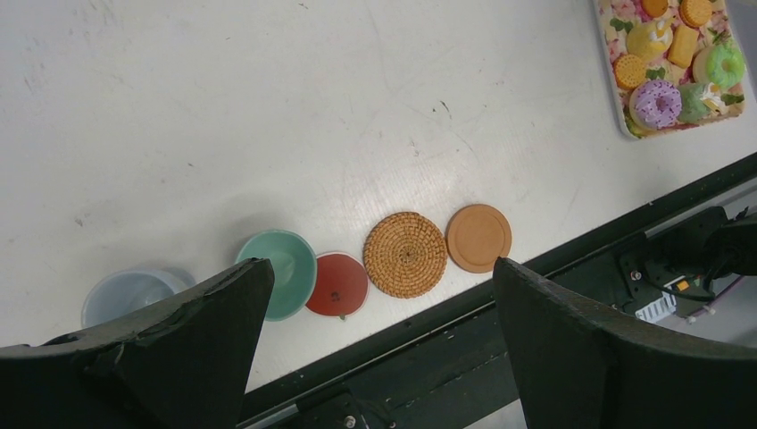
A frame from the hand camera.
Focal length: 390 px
Side to side, the width of the pink donut is about 7.2 cm.
The mint green cup lies at roughly 44.5 cm from the camera.
